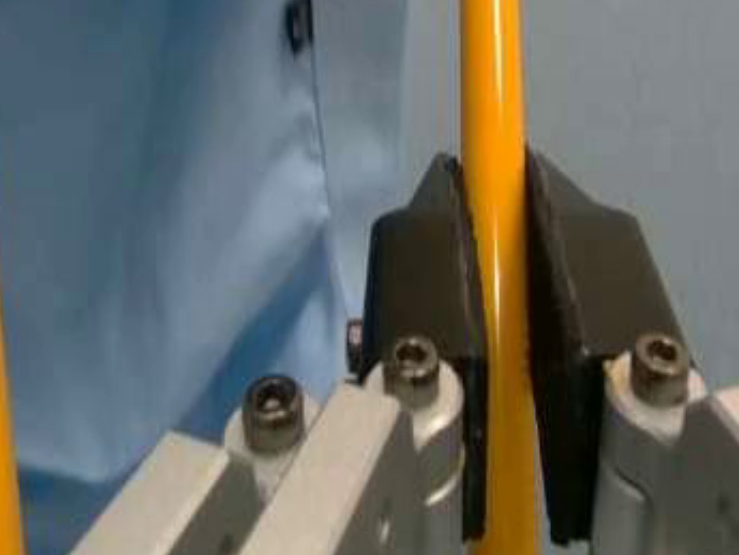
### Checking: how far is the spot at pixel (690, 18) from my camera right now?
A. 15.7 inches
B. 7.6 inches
A.

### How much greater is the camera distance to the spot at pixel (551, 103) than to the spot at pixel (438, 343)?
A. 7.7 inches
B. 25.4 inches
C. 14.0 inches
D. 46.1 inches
C.

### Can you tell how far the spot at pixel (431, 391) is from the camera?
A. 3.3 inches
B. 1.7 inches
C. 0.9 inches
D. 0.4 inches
A.

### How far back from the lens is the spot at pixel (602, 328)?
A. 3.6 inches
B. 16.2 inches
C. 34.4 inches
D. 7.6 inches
A.

